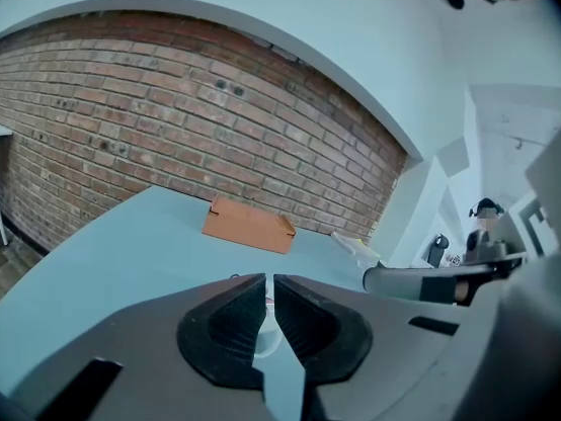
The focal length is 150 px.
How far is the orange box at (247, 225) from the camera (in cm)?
39.6
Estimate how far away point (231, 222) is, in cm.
36.5
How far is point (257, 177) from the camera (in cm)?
60.3
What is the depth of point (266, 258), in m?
0.376
